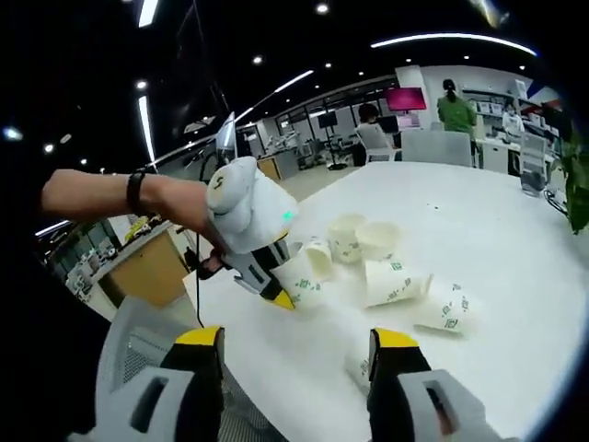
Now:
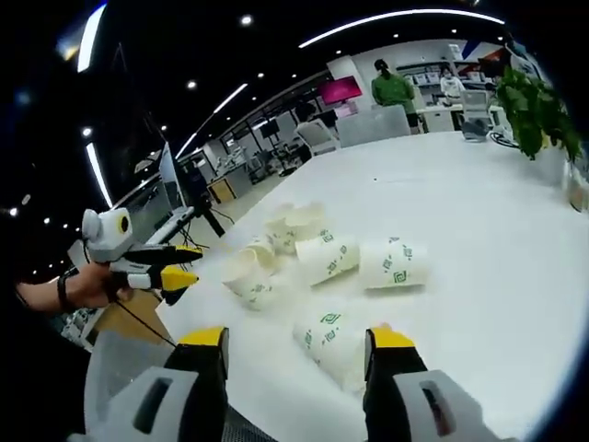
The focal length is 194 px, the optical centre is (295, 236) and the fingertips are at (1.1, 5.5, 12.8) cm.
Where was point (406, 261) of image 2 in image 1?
[461, 312]
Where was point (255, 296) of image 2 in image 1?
[299, 293]
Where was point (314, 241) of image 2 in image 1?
[381, 265]
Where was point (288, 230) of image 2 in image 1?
[352, 242]
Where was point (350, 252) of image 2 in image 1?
[411, 285]
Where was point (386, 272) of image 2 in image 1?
[442, 316]
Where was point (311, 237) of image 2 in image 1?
[378, 258]
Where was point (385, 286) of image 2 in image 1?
[434, 327]
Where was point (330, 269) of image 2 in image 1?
[390, 297]
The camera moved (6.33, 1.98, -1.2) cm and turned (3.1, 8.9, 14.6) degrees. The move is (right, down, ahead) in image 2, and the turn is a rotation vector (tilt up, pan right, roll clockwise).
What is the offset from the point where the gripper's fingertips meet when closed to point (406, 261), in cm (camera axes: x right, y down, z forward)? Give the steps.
Same point in image 1: (461, 312)
Lens distortion: too large to triangulate
Depth ≈ 18.9 cm
Right of the camera ≈ 12.3 cm
Down from the camera ≈ 2.8 cm
From the fingertips = (right, down, depth) − fingertips = (12.3, 2.8, 18.9) − (1.1, 5.5, 12.8) = (11.2, -2.7, 6.1) cm
Between the fingers? no
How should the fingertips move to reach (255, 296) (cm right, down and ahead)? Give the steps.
Same point in image 1: (299, 293)
Lens distortion: too large to triangulate
Depth ≈ 27.9 cm
Right of the camera ≈ -6.0 cm
Down from the camera ≈ 9.1 cm
From the fingertips = (right, down, depth) − fingertips = (-6.0, 9.1, 27.9) − (1.1, 5.5, 12.8) = (-7.1, 3.6, 15.1) cm
Between the fingers? no
